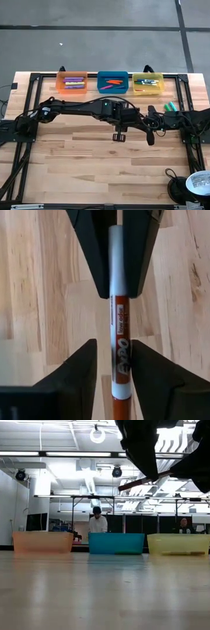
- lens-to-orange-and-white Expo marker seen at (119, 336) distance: 0.093 metres
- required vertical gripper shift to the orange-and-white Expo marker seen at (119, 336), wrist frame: up: 0.015 metres
